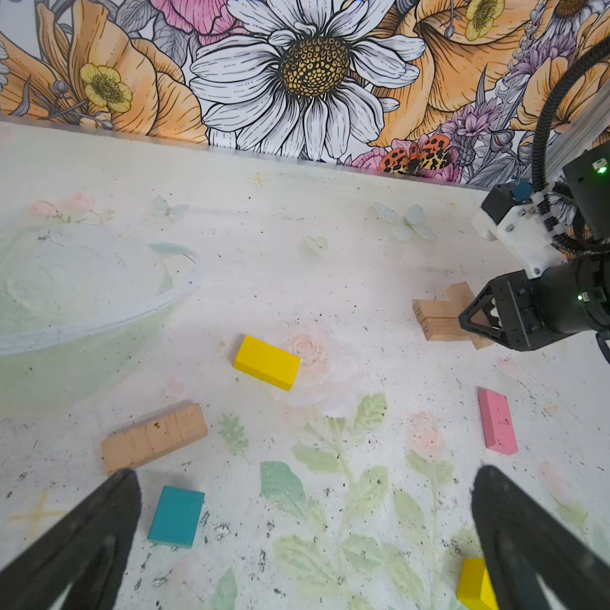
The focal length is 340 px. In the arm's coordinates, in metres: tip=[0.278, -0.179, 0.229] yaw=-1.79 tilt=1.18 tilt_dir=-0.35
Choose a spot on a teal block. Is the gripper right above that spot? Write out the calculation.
Teal block: pixel (175, 515)
Spot straight below the gripper: (218, 561)
Gap right in the picture ~ -0.035 m
Gap up in the picture ~ 0.021 m
Picture right, in the arm's axes = (cos(yaw), sin(yaw)) = (cos(-1.79), sin(-1.79)) = (-0.217, -0.976)
Picture up, in the arm's axes = (-sin(yaw), cos(yaw)) = (0.976, -0.217)
Move = gap right * picture right + gap up * picture up = -0.035 * (-0.217, -0.976) + 0.021 * (0.976, -0.217) = (0.028, 0.030) m
Target = tip + move = (0.278, -0.179) + (0.028, 0.030) = (0.306, -0.149) m
Length of the move = sqrt(0.028**2 + 0.030**2) = 0.041 m
Lined up (within 0.02 m)? 0.041 >= 0.02, so no
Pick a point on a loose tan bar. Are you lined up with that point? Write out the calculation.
Loose tan bar: pixel (154, 437)
Spot straight below the gripper: (218, 561)
Gap right in the picture ~ -0.063 m
Gap up in the picture ~ 0.072 m
Picture right, in the arm's axes = (cos(yaw), sin(yaw)) = (cos(-1.79), sin(-1.79)) = (-0.217, -0.976)
Picture up, in the arm's axes = (-sin(yaw), cos(yaw)) = (0.976, -0.217)
Move = gap right * picture right + gap up * picture up = -0.063 * (-0.217, -0.976) + 0.072 * (0.976, -0.217) = (0.084, 0.046) m
Target = tip + move = (0.278, -0.179) + (0.084, 0.046) = (0.362, -0.133) m
Length of the move = sqrt(0.084**2 + 0.046**2) = 0.096 m
Lined up (within 0.02 m)? 0.096 >= 0.02, so no
